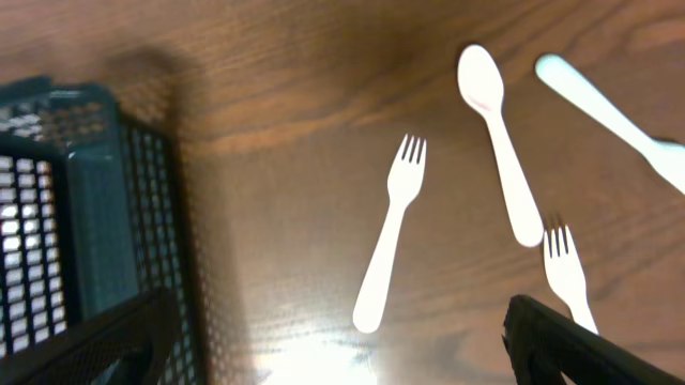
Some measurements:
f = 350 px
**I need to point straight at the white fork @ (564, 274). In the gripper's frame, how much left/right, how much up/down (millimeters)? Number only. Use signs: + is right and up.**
+173, -98

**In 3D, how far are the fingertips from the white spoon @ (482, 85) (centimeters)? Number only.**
24.5

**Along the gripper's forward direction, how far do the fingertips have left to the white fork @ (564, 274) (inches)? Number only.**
5.7

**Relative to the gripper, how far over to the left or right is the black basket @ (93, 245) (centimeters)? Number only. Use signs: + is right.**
-21.9

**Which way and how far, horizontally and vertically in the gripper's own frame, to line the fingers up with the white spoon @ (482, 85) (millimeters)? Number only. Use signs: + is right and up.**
+112, +34

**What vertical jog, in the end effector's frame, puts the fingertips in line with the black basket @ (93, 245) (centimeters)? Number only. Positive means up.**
-9.9

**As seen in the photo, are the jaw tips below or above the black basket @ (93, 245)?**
below

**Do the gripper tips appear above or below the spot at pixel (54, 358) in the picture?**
above

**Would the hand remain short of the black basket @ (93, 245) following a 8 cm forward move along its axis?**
yes

